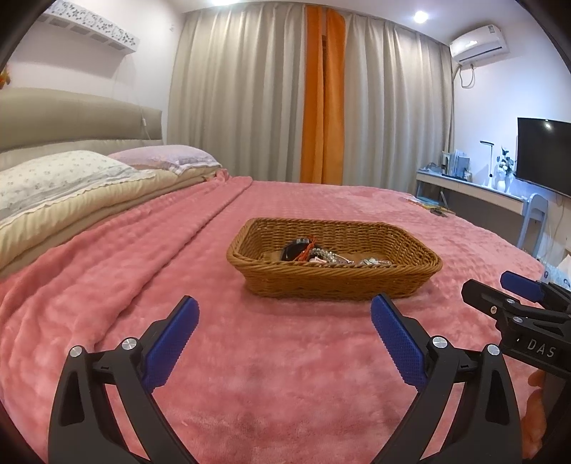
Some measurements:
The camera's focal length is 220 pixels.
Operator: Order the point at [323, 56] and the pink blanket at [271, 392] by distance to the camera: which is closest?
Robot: the pink blanket at [271, 392]
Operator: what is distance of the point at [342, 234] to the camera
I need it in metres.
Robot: about 0.398 m
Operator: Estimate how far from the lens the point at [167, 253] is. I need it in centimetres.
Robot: about 33.7 cm
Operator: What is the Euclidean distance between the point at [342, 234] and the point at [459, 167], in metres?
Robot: about 2.243 m
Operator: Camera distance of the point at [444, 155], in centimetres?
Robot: about 184.7 cm
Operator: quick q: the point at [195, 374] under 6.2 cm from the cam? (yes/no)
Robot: no
